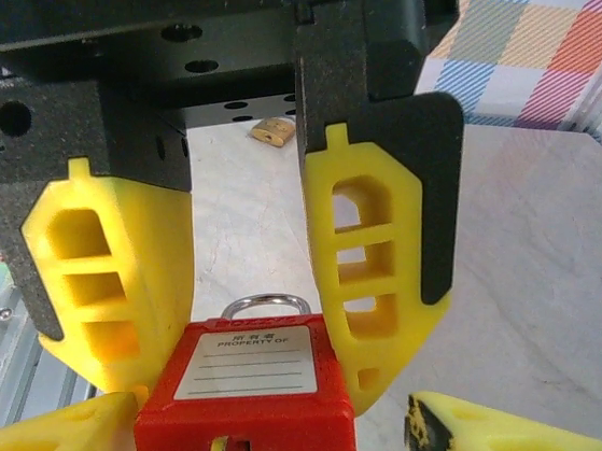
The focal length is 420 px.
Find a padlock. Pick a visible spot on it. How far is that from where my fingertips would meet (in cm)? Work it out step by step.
Where the fingertips would meet: pixel (273, 415), depth ≈ 9.3 cm
Padlock: pixel (246, 423), depth ≈ 7.1 cm
Forward = object depth − fingertip depth = 7.1 − 9.3 = -2.2 cm
Right of the fingertips ≈ -0.5 cm
Down from the fingertips ≈ -0.7 cm
Straight-line distance = √(forward² + right² + down²) = √((-2.2)² + (-0.5)² + (-0.7)²) = 2.4 cm
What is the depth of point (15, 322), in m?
0.327
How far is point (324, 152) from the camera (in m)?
0.069
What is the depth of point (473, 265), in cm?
43.8
